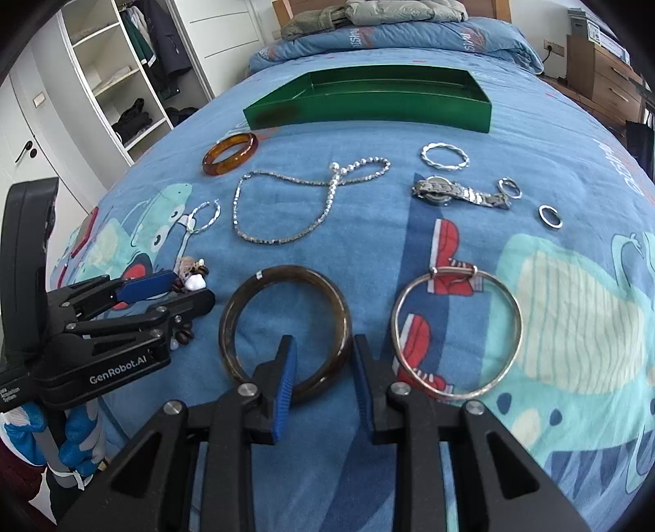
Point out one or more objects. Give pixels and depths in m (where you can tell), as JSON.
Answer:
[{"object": "dark brown bangle", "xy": [245, 298]}, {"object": "silver watch", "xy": [455, 192], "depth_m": 0.144}, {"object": "thin metal bangle", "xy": [457, 332]}, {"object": "twisted ring hoop", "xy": [443, 155]}, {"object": "wardrobe", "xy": [122, 82]}]

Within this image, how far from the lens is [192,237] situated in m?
0.201

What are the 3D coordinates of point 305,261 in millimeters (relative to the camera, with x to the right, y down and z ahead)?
(-11, -8, 149)

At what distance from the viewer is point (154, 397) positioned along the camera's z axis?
0.126m

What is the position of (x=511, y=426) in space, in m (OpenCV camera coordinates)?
(0.083, 0.067, 0.073)

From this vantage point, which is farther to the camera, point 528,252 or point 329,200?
point 329,200

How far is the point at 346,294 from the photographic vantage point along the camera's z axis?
13.1 cm

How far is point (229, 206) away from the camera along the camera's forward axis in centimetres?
20.7

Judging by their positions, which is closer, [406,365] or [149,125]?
[406,365]

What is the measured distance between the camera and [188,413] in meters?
0.063

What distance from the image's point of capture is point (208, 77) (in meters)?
1.046

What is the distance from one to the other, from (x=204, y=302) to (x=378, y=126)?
0.751 ft

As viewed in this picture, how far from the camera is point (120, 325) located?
0.102 m

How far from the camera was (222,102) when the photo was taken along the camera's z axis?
59.8 cm

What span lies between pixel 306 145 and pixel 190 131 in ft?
1.419

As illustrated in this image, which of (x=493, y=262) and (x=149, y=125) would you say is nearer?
(x=493, y=262)

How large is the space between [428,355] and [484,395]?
34 mm

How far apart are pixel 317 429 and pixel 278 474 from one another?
0.031 meters
